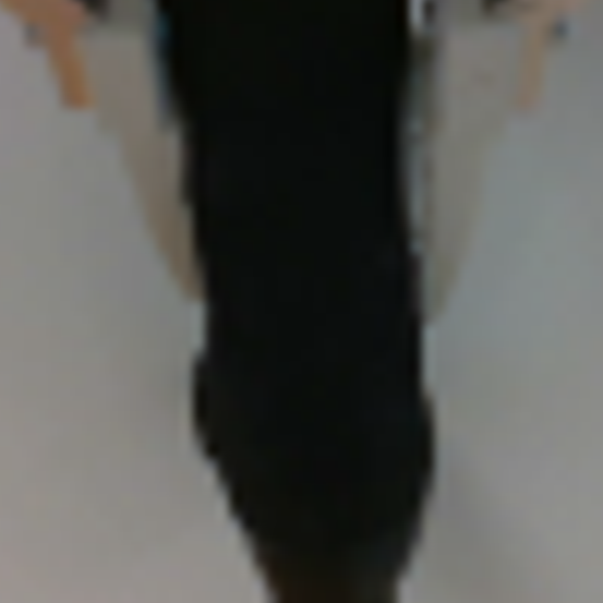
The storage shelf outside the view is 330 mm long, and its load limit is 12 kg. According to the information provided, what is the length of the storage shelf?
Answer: The storage shelf is stated to be 330 mm long.
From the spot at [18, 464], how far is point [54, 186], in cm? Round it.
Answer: approx. 8 cm
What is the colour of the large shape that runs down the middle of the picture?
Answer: The large central shape is black.
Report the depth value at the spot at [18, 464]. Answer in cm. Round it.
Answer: approx. 32 cm
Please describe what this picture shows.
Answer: The picture is a blurry, low-resolution view of a large dark form extending from the top to the bottom edge, with pale tapering shapes on either side and small orange-tan parts near the upper corners, all against a plain light grey background.
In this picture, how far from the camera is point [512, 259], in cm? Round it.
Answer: approx. 29 cm
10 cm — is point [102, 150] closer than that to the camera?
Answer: nope
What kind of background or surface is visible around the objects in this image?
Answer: The background is a plain, smooth, light grey surface.
